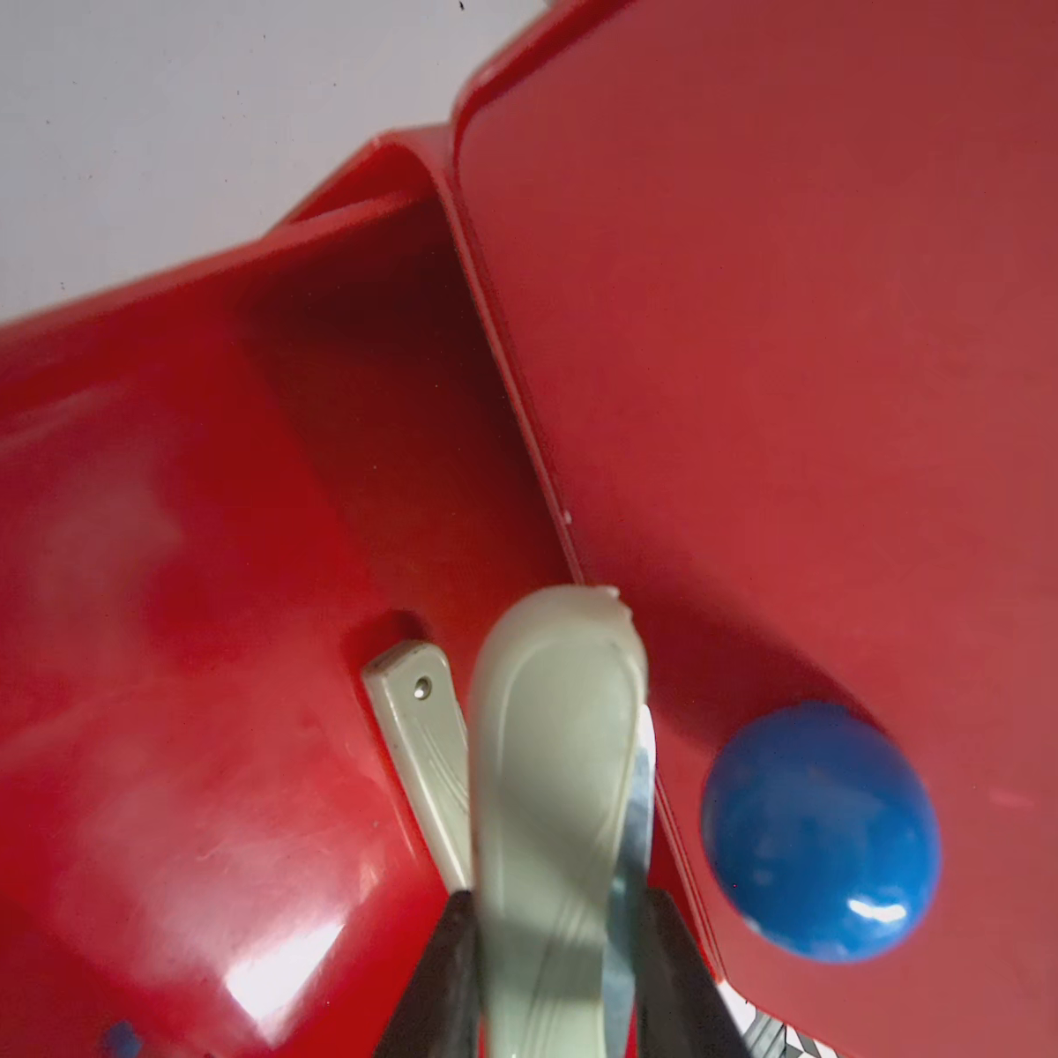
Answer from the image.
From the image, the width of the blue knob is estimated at 31 mm.
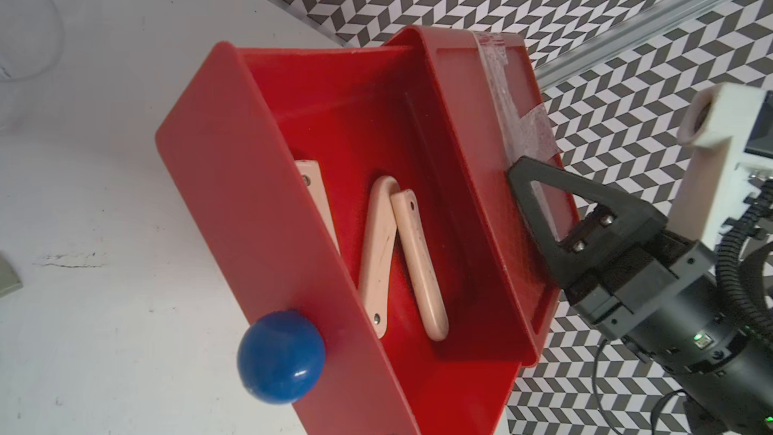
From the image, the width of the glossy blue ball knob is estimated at 29 mm.
